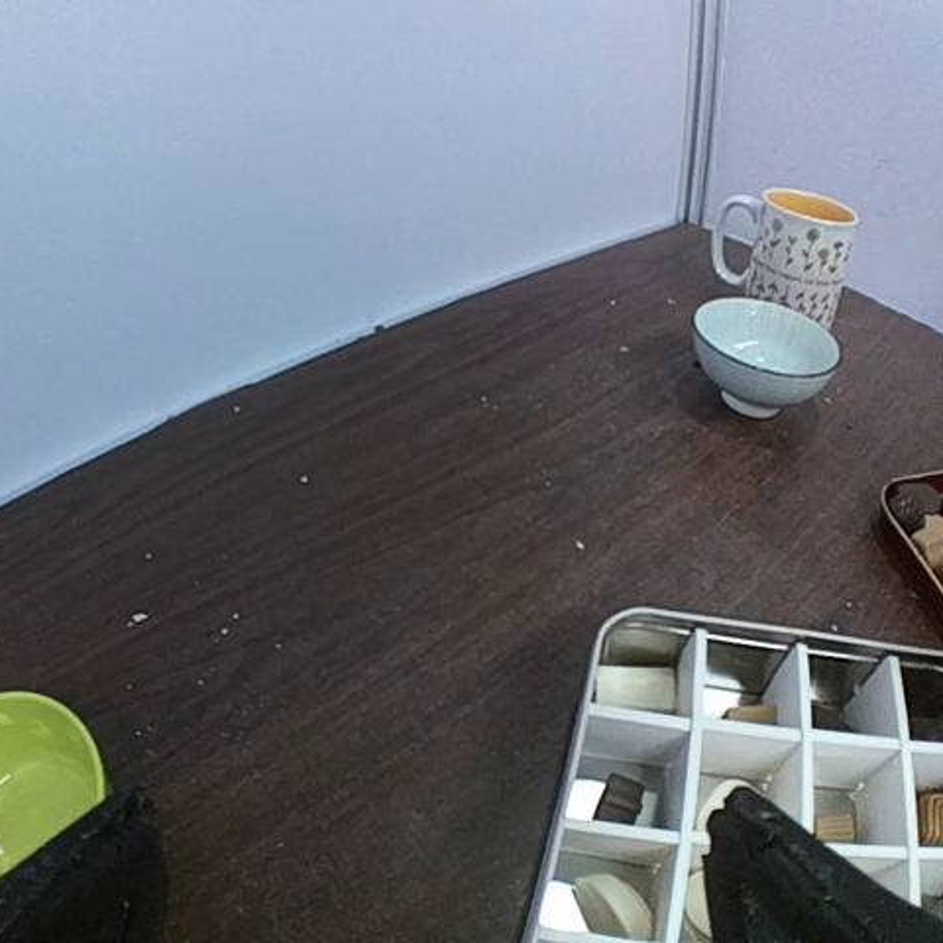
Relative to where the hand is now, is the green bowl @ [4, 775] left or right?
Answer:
left
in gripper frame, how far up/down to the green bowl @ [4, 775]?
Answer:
down by 5.5 inches
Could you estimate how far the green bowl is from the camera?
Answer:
around 9.8 inches
